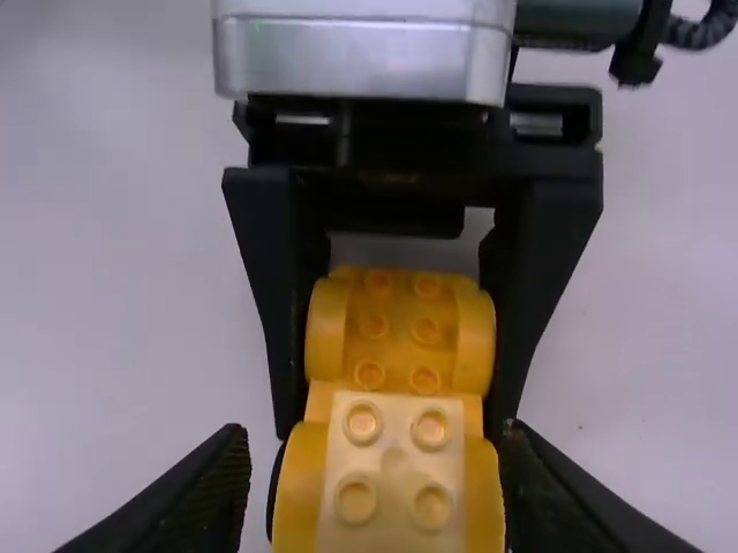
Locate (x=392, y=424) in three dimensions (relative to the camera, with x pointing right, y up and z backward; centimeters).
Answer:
(0.5, -3.5, -11.0)

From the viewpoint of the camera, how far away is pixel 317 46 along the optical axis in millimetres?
79

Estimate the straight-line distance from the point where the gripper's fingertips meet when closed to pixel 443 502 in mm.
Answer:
22

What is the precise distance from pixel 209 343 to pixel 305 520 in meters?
0.079

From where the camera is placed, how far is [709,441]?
14.8cm

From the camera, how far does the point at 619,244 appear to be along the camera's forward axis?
0.628ft

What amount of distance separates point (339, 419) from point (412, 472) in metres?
0.021

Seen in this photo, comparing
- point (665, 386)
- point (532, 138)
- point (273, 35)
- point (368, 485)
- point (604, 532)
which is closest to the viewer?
point (604, 532)

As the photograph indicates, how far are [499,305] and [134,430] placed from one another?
0.399ft

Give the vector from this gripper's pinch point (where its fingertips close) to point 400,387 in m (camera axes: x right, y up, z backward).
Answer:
(0.007, 0.008, -0.022)

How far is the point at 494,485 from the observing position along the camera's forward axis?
0.103 m

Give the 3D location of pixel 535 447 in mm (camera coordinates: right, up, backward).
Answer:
(29, -29, -78)

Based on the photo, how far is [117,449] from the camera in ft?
0.467

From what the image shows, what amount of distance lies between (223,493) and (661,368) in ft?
0.509

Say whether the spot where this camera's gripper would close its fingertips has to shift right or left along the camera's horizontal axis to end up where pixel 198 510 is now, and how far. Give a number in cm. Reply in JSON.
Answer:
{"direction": "left", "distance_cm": 2.7}

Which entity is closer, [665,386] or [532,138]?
[532,138]

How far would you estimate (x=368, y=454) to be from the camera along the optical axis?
0.107 m

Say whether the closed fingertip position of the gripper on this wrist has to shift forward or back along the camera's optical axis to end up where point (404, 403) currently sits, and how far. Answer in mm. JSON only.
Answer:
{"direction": "forward", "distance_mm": 18}

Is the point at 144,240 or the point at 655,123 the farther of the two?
the point at 655,123

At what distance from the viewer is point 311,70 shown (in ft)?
0.262

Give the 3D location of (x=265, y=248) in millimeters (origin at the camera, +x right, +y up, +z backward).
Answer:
(-27, 9, -118)

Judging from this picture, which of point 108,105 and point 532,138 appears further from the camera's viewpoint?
point 108,105

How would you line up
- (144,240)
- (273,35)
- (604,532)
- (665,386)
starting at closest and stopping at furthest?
(604,532) → (273,35) → (665,386) → (144,240)

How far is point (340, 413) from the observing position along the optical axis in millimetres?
112

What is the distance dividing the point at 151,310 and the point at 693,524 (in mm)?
193

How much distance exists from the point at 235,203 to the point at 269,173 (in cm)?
1.2

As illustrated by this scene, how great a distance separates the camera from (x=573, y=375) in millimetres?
160
